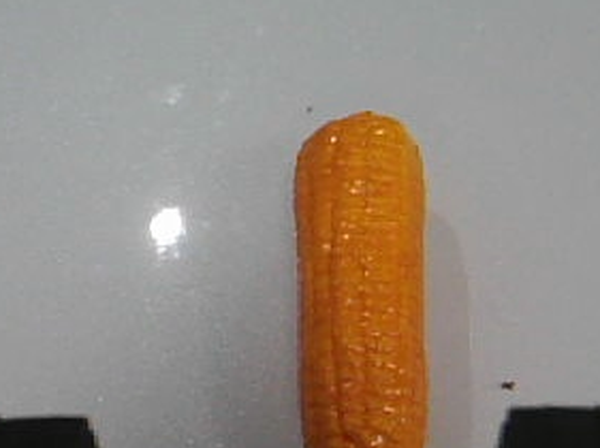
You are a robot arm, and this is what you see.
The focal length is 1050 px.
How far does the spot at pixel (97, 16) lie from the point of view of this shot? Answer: 44.8cm from the camera.
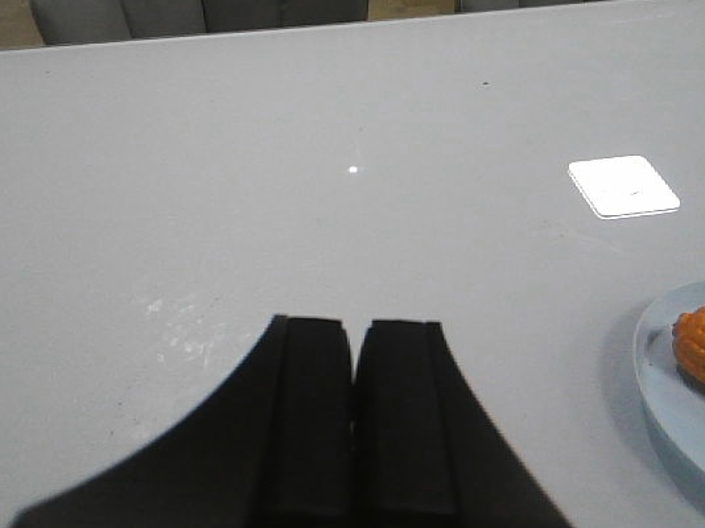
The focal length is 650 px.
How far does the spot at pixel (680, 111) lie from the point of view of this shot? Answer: 64.8cm from the camera.
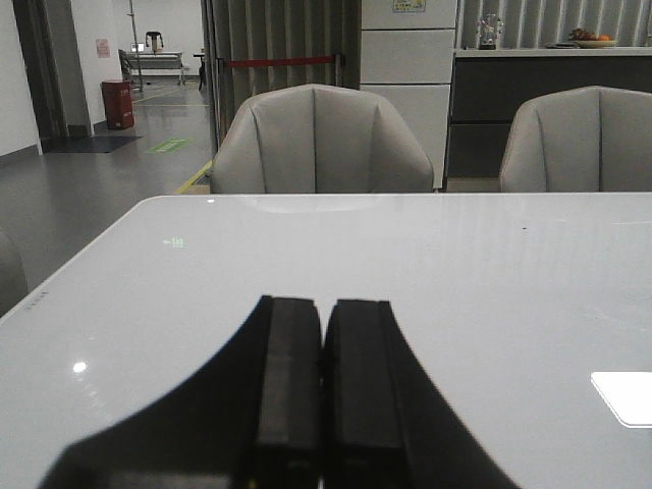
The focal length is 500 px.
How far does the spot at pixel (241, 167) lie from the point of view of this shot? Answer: 108.5cm from the camera.
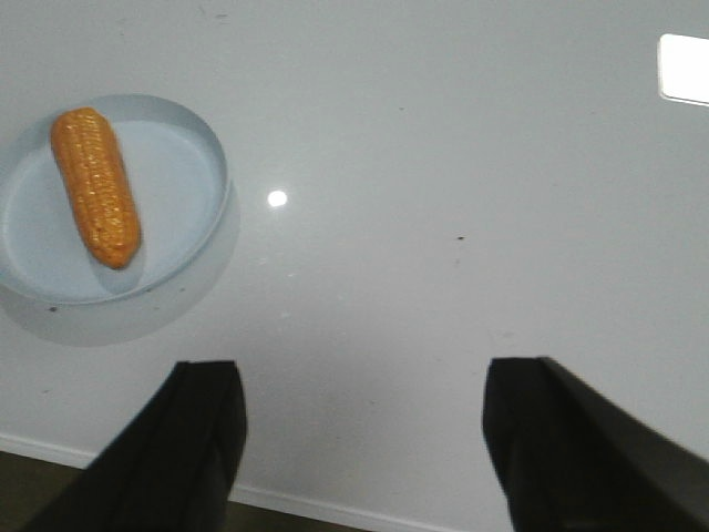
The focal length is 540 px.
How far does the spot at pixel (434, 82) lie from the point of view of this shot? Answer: 47.9cm from the camera.
